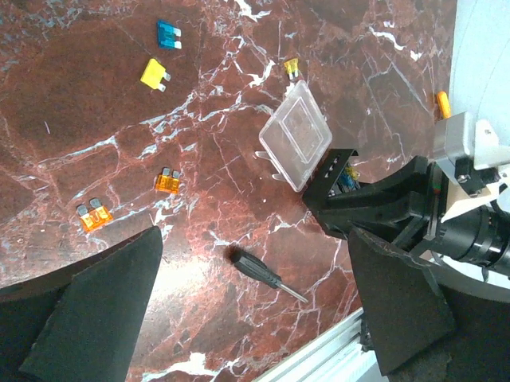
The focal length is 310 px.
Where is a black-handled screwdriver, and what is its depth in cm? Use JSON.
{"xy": [245, 262], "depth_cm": 29.9}
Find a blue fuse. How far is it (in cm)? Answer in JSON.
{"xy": [167, 32], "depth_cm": 23.2}
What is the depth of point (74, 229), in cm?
20.8
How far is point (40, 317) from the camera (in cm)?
6.6
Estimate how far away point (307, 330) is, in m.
0.411
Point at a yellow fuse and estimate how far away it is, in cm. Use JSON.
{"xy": [154, 73], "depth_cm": 23.0}
